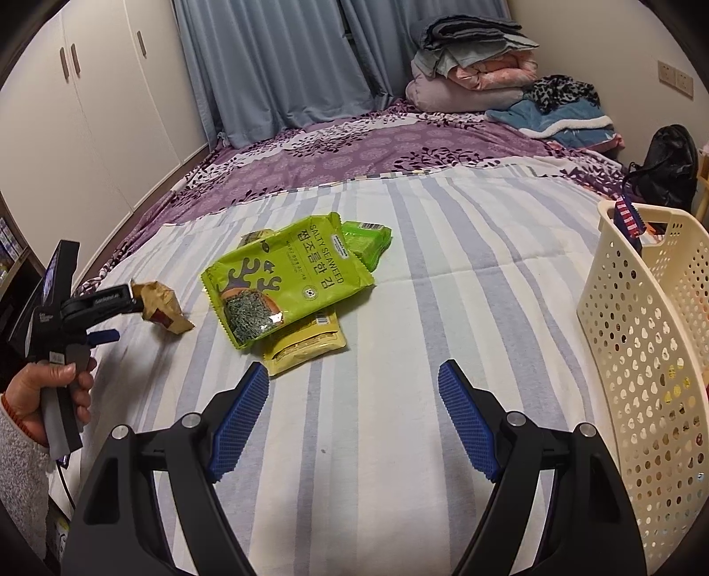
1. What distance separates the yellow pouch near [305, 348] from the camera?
about 22.3 centimeters
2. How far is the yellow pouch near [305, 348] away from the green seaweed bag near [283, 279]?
about 6.4 centimeters
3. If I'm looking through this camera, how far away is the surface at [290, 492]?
about 14.8 centimeters
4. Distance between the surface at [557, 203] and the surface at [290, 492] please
about 48.7 centimeters
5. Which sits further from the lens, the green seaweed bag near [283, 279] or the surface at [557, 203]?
the surface at [557, 203]
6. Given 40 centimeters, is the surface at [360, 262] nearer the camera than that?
yes
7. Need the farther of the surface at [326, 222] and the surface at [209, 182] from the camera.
the surface at [209, 182]
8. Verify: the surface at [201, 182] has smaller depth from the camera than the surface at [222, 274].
no
